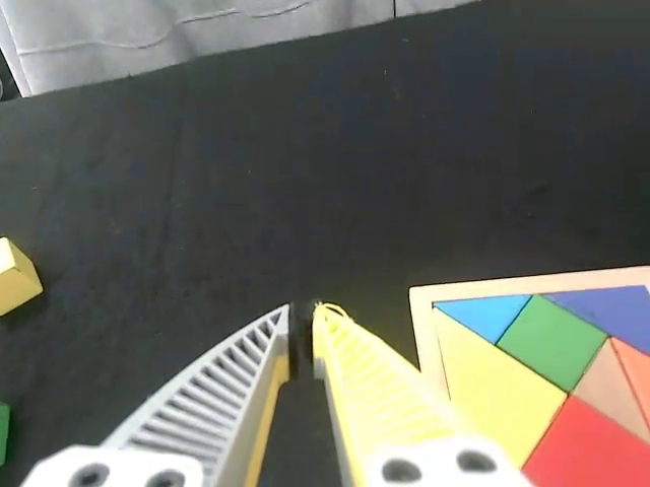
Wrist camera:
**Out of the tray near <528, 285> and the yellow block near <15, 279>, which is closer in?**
The tray is in front.

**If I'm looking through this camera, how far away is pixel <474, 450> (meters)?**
About 0.07 meters.

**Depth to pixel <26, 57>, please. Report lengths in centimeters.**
49 centimeters from the camera.

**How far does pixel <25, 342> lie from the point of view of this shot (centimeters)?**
Its depth is about 27 centimeters.

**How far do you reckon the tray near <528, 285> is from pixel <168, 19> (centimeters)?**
My estimate is 43 centimeters.

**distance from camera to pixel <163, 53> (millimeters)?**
Somewhere near 495 millimeters.

